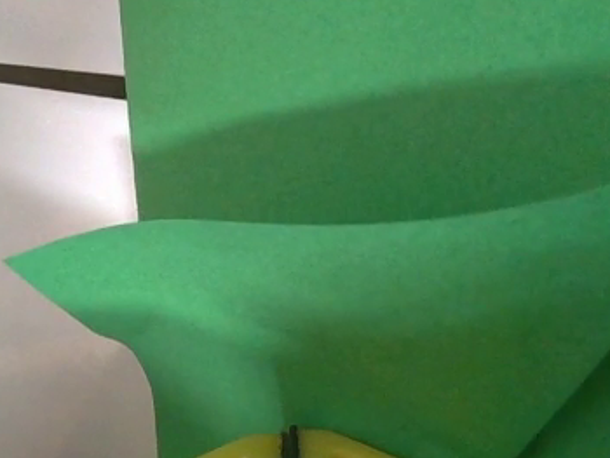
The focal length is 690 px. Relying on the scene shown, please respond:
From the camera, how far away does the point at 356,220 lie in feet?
0.285

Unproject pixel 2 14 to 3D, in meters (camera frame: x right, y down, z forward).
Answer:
(-0.062, -0.044, 0.137)

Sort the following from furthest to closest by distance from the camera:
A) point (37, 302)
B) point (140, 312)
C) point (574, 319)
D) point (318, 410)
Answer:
point (37, 302)
point (140, 312)
point (318, 410)
point (574, 319)

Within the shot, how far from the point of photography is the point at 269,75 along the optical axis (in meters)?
0.094

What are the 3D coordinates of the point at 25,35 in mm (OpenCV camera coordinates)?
(-55, -38, 133)

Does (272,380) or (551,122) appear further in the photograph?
(272,380)

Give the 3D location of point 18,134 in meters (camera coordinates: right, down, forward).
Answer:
(-0.058, -0.019, 0.137)

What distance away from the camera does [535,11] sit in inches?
2.85

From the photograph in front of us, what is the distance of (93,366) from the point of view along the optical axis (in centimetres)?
12.7

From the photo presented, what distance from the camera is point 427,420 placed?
0.271 feet

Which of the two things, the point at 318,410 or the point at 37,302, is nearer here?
the point at 318,410

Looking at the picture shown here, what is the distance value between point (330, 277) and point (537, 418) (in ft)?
0.095

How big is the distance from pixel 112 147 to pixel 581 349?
82 mm

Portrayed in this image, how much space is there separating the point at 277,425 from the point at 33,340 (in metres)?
0.066

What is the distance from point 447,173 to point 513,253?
0.47 inches

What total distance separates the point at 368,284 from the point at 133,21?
6.2 cm

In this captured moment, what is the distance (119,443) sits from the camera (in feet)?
0.406

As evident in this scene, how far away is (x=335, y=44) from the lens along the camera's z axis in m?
0.087

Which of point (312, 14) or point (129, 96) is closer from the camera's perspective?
point (312, 14)

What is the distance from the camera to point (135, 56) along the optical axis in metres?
0.113

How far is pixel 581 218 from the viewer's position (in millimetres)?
70

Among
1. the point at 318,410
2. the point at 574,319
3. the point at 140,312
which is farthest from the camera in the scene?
the point at 140,312
